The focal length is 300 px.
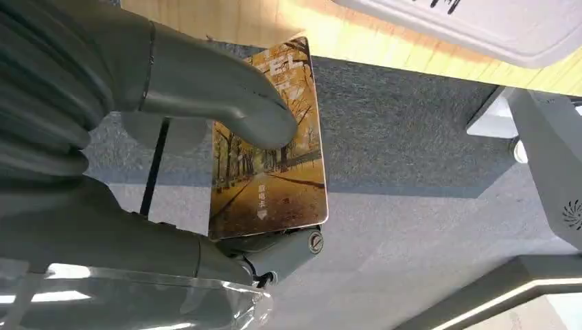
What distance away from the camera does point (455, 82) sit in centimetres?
111.6

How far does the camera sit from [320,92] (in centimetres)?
110.6
